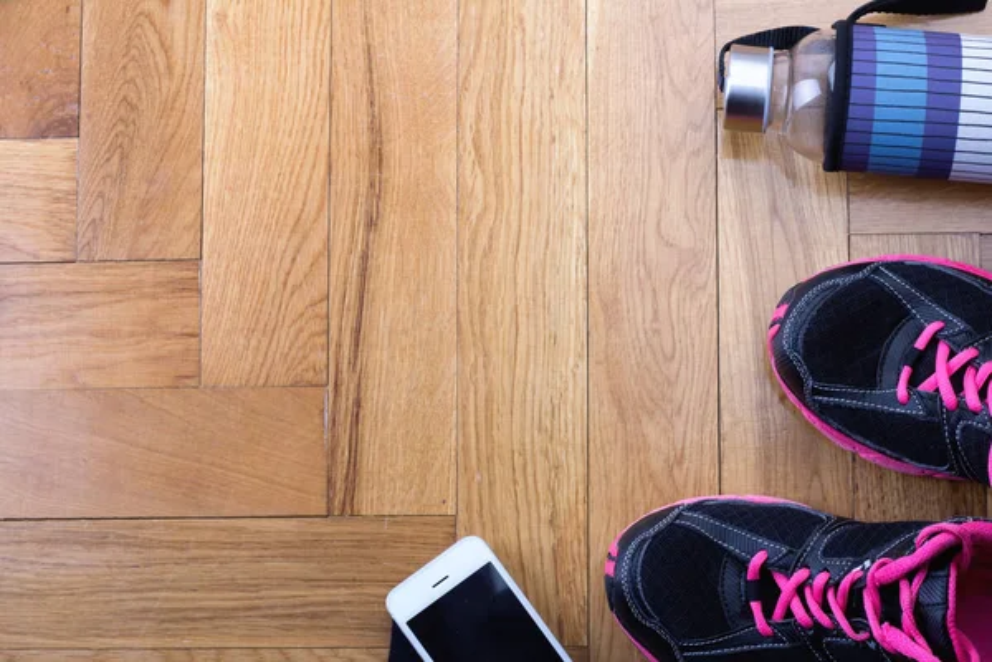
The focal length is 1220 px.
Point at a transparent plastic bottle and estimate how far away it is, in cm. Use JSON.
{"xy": [782, 91], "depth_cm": 60.5}
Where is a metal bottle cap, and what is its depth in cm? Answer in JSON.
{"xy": [748, 88], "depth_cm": 59.2}
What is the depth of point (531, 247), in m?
0.629
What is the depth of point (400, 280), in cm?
63.4
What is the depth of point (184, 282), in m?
0.640
